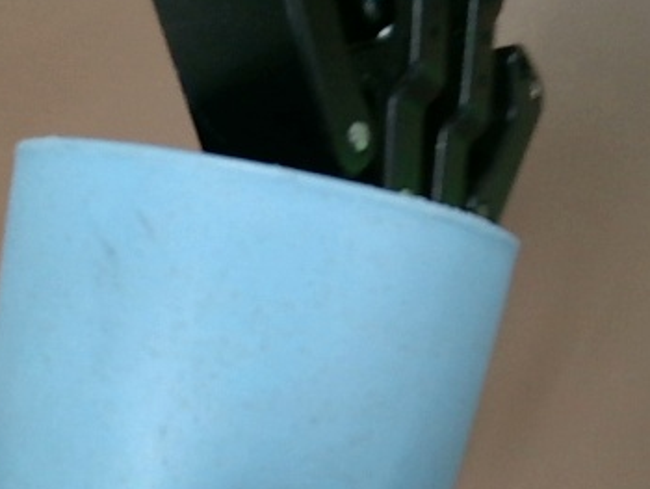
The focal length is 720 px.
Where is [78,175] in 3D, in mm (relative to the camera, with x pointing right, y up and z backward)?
(-35, 10, -101)

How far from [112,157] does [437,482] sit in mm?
73

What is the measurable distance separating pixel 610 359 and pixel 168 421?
17.72 inches

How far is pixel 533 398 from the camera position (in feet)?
1.619

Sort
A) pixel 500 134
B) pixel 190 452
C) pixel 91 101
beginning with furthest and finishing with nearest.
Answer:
pixel 91 101 > pixel 500 134 > pixel 190 452

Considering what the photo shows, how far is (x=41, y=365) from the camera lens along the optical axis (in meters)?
0.104

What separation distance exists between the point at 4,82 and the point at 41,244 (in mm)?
521

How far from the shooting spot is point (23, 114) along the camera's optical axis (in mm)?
557

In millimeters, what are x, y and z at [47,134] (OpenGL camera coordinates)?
(-218, 86, -552)

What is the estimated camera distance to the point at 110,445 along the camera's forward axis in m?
0.099

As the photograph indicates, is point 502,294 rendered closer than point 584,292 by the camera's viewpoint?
Yes

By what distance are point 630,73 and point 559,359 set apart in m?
0.200

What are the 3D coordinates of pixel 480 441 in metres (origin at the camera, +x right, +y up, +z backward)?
(0.104, -0.134, -0.492)

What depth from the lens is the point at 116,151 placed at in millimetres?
98

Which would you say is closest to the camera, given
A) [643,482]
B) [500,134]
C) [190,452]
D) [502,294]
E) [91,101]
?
[190,452]

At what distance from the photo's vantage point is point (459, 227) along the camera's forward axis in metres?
0.106

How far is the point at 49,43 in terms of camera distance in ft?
1.850

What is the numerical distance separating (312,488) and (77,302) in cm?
4.4

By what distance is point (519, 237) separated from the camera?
1.674ft

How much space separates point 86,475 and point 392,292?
0.051m

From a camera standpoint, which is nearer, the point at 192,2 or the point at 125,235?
the point at 125,235

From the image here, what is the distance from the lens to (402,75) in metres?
0.142

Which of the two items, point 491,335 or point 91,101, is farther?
point 91,101
